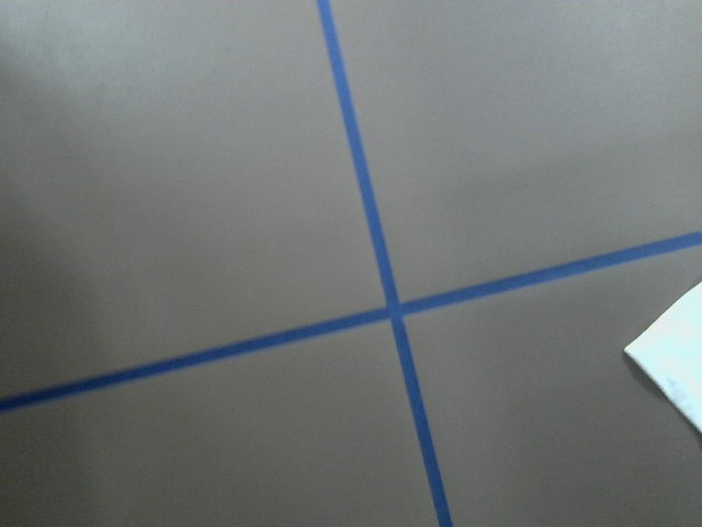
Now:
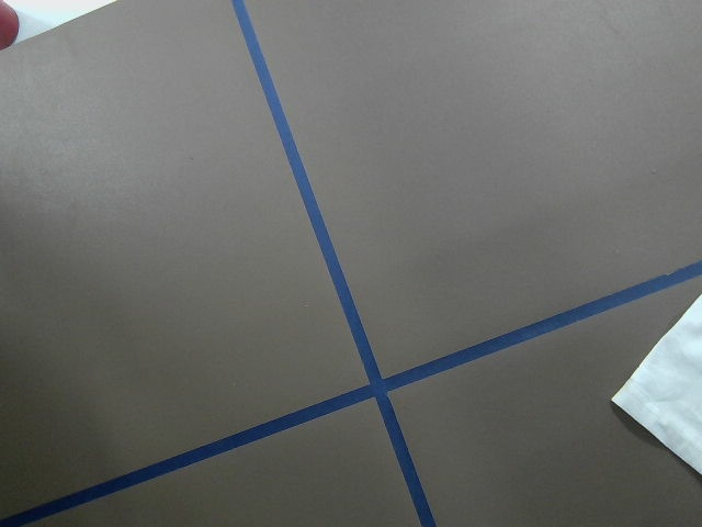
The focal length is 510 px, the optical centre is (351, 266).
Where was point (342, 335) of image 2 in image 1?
[365, 253]
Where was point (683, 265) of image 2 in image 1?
out of view
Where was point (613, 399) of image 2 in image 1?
[626, 348]
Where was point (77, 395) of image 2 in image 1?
[90, 281]
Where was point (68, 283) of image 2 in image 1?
[89, 167]
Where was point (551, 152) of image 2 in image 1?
[605, 91]
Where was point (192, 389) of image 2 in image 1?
[207, 288]
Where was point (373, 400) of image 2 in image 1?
[388, 322]
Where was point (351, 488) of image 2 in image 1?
[355, 402]
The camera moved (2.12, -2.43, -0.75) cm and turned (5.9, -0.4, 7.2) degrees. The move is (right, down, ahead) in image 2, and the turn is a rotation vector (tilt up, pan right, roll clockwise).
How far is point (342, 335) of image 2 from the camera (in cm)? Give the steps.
Same point in image 1: (365, 253)
Lens distortion: small
Corrected for the turn = (365, 253) rotated by (-5.9, 0.4, -7.2) degrees = (370, 304)
Parallax in y = 304 - 335 = -31 px
Pixels from centre = 304 - 266 = 38 px
Depth = (focal length * move down - pixels from centre * move ahead) / parallax = (510 * (-2.43) - 38 * (-0.75)) / (-31) = (-1239.3 - (-28.5)) / (-31) = -1210.8 / (-31) = 39.1 cm
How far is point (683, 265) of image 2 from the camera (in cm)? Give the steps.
Same point in image 1: out of view, so can't triangulate
Depth by eye ~ 38.0 cm
